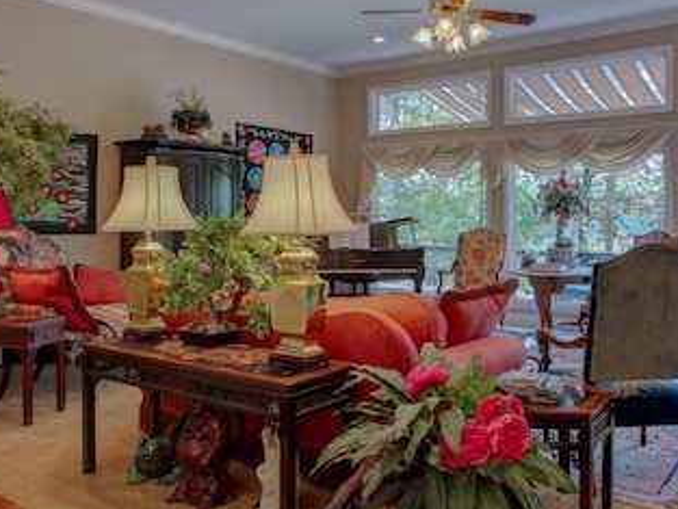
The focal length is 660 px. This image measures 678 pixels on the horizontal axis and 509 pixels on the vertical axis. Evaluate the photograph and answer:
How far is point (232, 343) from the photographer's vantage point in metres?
3.05

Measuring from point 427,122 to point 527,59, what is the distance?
1466 millimetres

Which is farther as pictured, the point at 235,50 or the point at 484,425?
the point at 235,50

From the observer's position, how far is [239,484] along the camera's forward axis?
127 inches

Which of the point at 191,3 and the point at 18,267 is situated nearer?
the point at 18,267

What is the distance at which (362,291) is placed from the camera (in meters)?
7.48

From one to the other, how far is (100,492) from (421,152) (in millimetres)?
5614

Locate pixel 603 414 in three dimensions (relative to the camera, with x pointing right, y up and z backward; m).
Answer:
(1.06, -0.64, -2.56)

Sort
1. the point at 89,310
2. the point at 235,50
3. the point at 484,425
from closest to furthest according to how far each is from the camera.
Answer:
the point at 484,425 < the point at 89,310 < the point at 235,50

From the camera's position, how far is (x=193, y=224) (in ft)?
10.7

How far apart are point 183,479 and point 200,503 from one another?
16 centimetres

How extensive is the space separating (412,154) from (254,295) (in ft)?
17.5

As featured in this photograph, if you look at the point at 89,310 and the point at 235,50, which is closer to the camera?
the point at 89,310

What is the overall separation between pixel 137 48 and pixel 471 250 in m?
3.79

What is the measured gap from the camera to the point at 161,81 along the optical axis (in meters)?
6.79

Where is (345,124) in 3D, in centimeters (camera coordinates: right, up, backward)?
(11, 172, -865)

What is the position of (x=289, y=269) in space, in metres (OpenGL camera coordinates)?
(-0.19, -0.06, -2.65)

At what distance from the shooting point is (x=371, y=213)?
8.35 meters

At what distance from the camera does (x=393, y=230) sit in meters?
7.24

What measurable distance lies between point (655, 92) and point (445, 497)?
5.58 metres

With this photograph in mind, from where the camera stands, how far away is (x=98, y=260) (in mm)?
6401

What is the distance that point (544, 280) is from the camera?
5.24 metres

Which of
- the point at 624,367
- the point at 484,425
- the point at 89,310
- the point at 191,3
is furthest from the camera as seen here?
the point at 191,3
